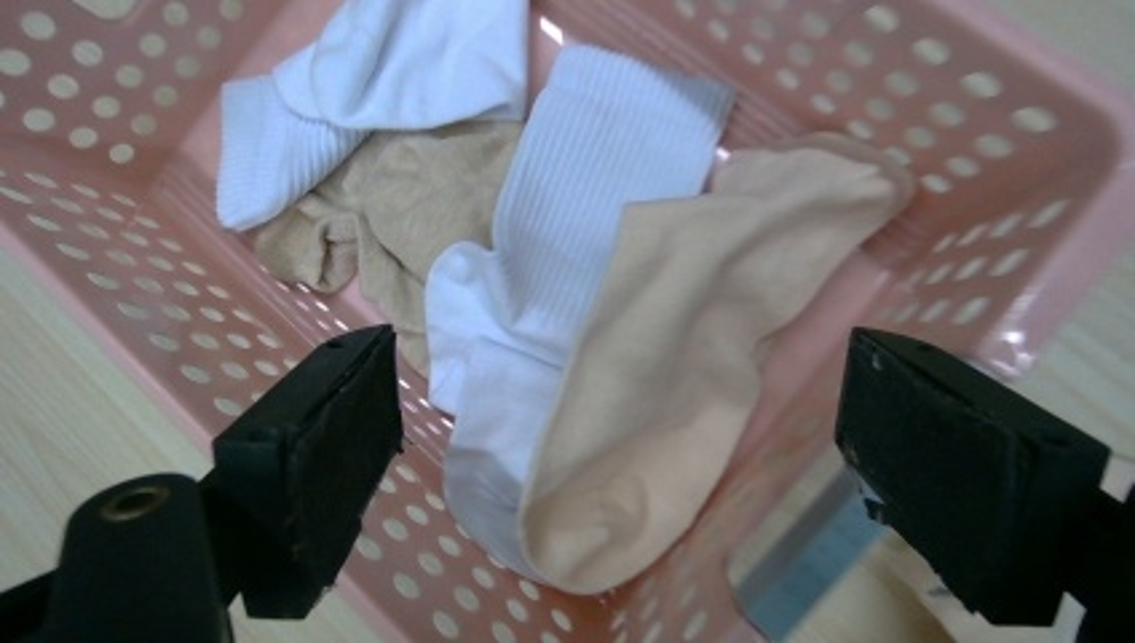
**Hit the pink basket seen at x=916, y=73 from its left side, as seen in the image: would it move toward the picture's middle?**
No.

**Say the pink basket seen at x=916, y=73 is blown rightward. Does it drift toward the middle or the edge of the image?**
The edge.

